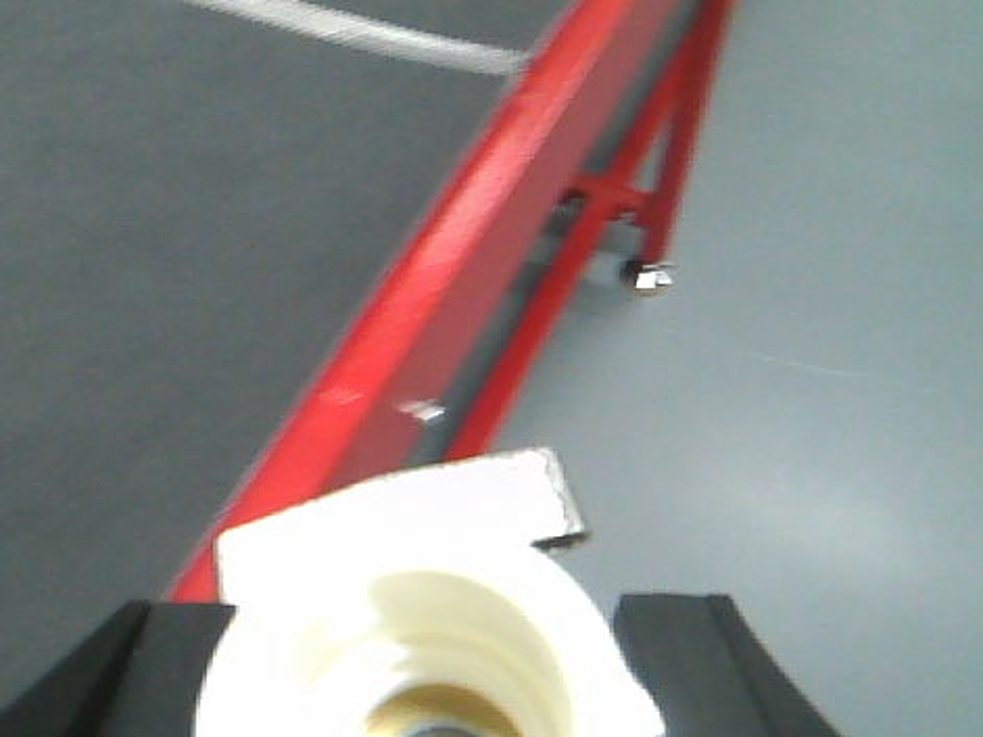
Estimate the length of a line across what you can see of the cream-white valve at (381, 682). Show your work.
Real size ≈ 4.0 cm
Opposite edges: (205, 682), (637, 682)
Size in the image = 637 - 205 = 432 px
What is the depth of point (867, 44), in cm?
221.7
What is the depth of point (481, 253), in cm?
60.4
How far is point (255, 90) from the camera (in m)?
0.68
